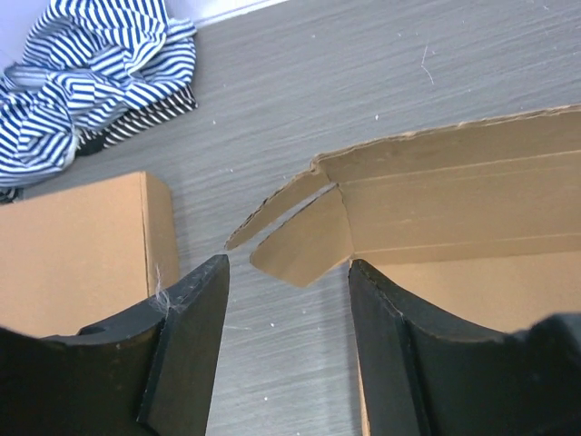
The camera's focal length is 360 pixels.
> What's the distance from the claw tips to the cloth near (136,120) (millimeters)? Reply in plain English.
Straight-line range from the fingertips to the cloth near (136,120): 386 mm.
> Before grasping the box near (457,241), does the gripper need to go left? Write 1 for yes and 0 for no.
0
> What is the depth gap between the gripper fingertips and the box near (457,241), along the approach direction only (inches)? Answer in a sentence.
The remaining forward travel before the fingers are even with the box near (457,241) is 4.2 in.
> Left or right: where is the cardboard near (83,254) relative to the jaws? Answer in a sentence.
The cardboard near (83,254) is positioned to the gripper's left.
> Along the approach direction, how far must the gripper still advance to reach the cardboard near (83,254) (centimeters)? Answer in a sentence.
The forward offset of the cardboard near (83,254) from the gripper's fingertips along the gripper's pointing direction is 11.9 cm.
